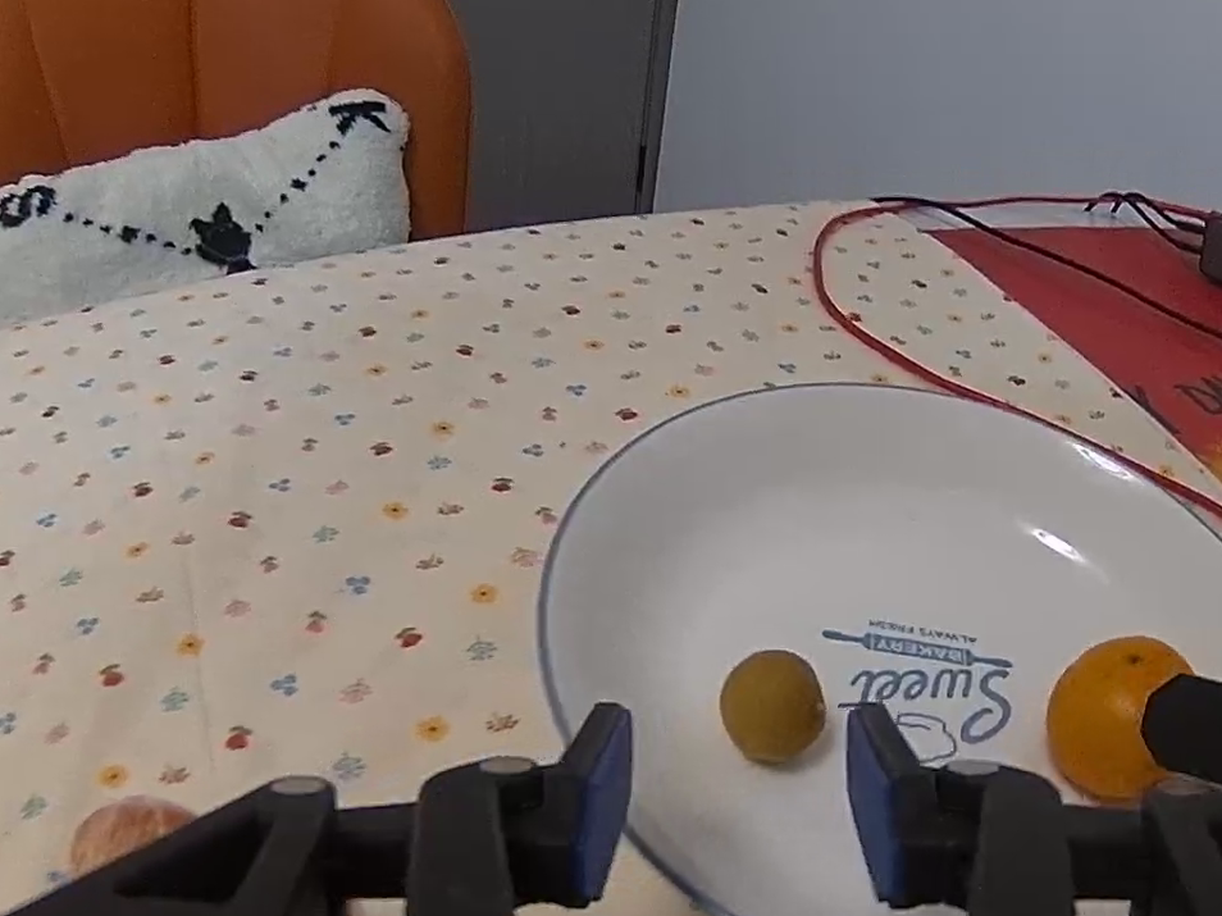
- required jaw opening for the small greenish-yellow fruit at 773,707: 2.6 cm
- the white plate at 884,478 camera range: 30.5 cm
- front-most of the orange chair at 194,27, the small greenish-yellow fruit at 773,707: the small greenish-yellow fruit
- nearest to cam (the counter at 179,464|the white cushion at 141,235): the counter
